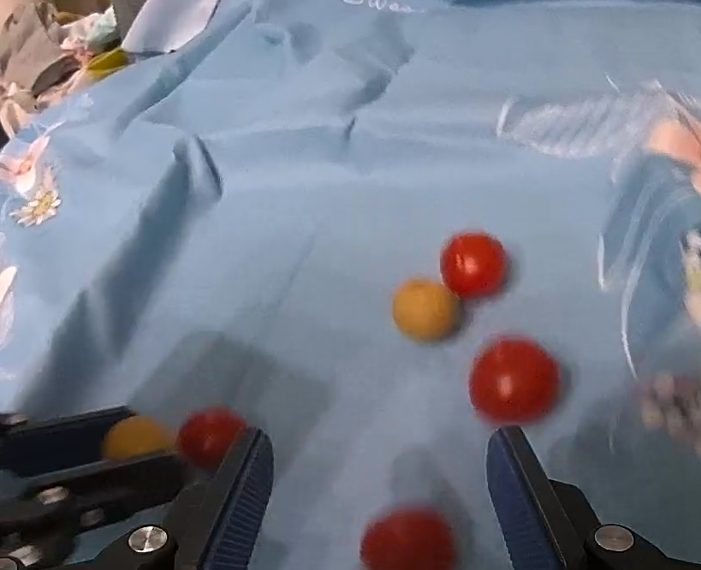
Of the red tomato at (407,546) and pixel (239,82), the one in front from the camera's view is the red tomato at (407,546).
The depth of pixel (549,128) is 10in.
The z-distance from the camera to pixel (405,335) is 8in.
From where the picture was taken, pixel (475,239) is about 8in away.
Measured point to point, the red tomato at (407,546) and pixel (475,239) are 5in apart.
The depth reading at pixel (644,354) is 7in.
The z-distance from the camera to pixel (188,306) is 10in.
